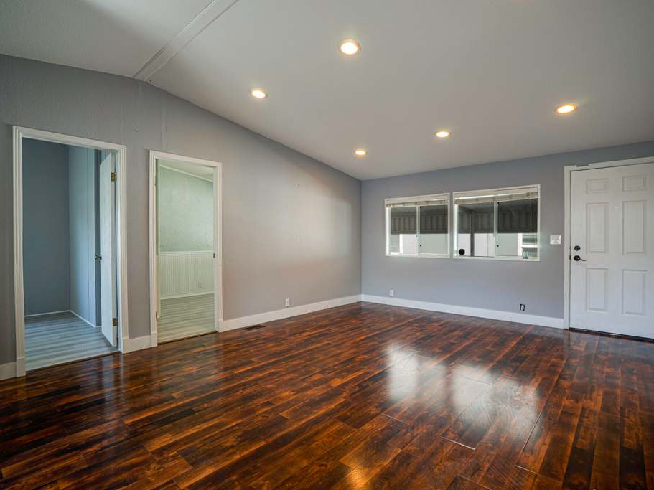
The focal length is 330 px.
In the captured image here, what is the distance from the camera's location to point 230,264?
4485mm

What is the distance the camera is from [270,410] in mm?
2341

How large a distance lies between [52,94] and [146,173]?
41.2 inches

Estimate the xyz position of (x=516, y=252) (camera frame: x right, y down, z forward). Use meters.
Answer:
(2.86, 0.11, 4.92)

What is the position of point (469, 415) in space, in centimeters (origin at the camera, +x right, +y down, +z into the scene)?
(99, 118, 225)

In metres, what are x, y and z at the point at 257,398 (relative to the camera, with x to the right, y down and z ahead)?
(-0.54, 1.18, 2.52)

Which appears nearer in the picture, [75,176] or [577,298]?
[577,298]

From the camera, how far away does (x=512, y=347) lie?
3.73 meters

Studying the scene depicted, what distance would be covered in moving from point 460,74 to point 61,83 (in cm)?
378

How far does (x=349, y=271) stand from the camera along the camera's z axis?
21.2 ft

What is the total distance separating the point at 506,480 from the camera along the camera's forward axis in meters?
1.63

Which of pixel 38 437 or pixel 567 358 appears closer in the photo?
pixel 38 437

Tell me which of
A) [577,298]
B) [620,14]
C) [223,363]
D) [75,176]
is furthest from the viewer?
[75,176]

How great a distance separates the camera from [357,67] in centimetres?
298

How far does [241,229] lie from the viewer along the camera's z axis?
464cm

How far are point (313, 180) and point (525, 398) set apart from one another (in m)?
4.34

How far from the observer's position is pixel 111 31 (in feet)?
9.02

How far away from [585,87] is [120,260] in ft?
16.0

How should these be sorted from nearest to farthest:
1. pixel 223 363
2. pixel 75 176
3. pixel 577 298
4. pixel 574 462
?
pixel 574 462 → pixel 223 363 → pixel 577 298 → pixel 75 176

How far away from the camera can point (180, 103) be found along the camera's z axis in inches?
159

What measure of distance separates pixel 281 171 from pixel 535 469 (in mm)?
4570

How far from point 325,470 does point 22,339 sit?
10.0 feet

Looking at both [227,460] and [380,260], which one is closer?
[227,460]
